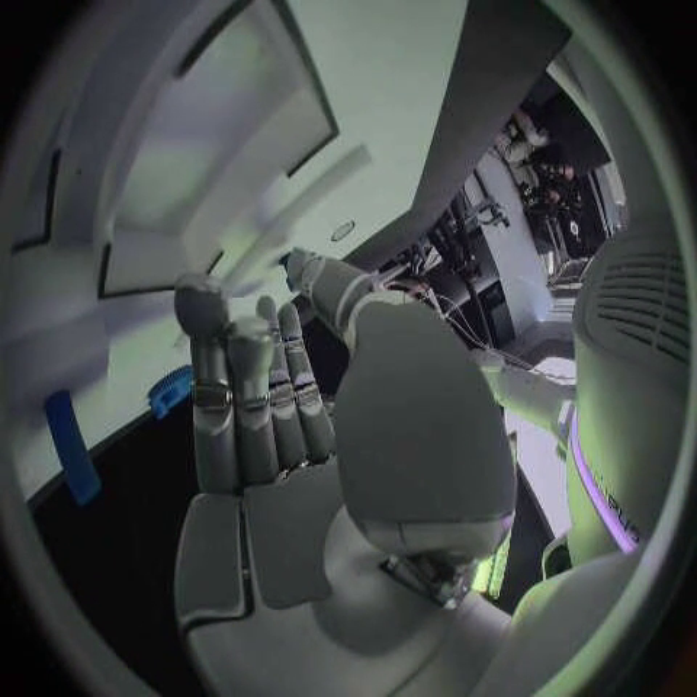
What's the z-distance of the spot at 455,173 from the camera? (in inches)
7.2 in

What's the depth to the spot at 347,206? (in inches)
4.9 in

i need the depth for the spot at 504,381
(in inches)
14.9 in

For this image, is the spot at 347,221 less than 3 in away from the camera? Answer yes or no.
no

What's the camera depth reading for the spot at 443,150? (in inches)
4.7 in

